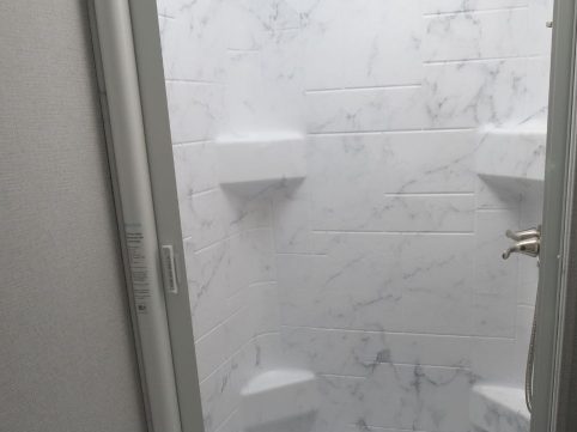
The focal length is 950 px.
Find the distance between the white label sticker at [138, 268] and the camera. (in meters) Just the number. 1.635
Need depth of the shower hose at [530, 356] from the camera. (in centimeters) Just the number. 203.5
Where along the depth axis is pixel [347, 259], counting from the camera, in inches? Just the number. 92.6
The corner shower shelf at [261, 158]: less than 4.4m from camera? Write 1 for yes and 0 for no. 1
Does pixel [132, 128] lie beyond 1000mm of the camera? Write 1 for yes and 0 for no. 1
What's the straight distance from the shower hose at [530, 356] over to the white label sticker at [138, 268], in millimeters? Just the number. 871
